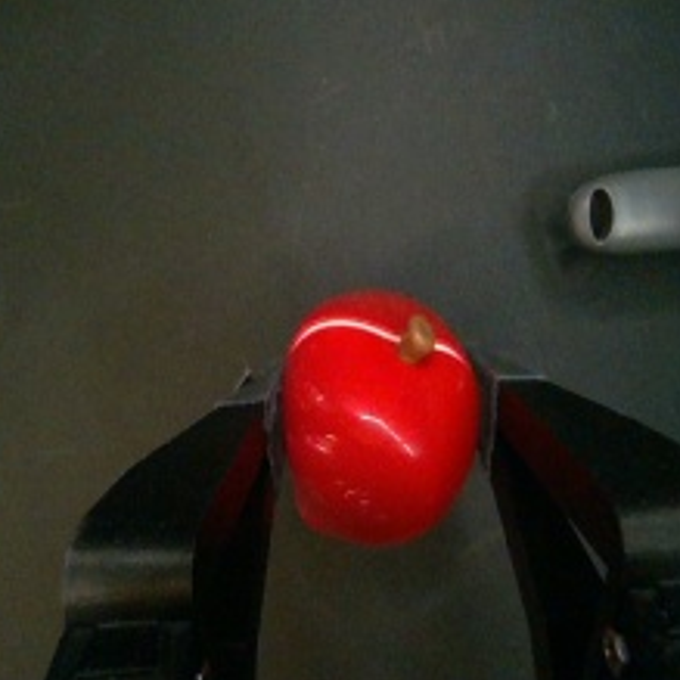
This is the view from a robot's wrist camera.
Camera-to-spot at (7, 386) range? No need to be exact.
The depth is 20 cm.
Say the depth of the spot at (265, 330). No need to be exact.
It's 19 cm away.
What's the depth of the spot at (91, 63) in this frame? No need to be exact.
Roughly 20 cm.
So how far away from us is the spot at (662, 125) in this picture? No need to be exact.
Its depth is about 18 cm.
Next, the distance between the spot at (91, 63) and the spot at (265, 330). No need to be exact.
11 cm
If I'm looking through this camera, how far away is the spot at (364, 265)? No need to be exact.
19 cm.
